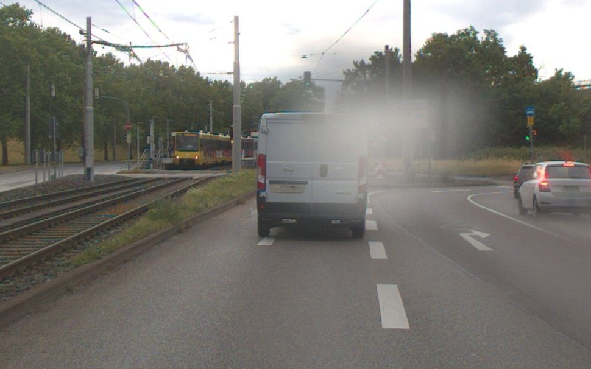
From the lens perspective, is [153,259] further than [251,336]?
Yes

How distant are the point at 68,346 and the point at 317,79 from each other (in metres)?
56.7

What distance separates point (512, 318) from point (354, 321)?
61.8 inches

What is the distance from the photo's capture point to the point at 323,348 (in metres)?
7.91

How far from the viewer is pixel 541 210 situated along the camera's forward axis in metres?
24.6

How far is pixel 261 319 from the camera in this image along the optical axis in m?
9.15

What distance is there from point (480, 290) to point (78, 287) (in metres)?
4.57

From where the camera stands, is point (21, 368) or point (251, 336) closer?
point (21, 368)

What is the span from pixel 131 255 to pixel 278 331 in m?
6.07

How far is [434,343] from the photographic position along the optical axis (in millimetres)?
8151

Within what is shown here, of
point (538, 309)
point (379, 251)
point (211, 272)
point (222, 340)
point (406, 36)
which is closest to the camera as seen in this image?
point (222, 340)

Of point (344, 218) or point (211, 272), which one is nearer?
point (211, 272)

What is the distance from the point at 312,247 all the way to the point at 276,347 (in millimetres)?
8710

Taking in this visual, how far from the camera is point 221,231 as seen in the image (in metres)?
19.7

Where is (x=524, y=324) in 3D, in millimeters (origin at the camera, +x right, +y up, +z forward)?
(2150, -1244, 9228)

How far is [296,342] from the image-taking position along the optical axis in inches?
321

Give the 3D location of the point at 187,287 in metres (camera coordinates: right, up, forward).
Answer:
(-1.25, -1.13, 11.50)

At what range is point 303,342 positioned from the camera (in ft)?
26.6

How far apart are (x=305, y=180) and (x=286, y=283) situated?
5413 millimetres

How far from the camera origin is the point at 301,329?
8809 mm

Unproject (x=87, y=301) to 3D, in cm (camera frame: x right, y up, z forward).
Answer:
(-213, -114, 1017)

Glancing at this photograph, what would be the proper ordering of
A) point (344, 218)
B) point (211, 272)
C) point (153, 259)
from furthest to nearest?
point (344, 218), point (153, 259), point (211, 272)

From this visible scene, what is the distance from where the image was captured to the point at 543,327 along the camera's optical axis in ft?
29.5
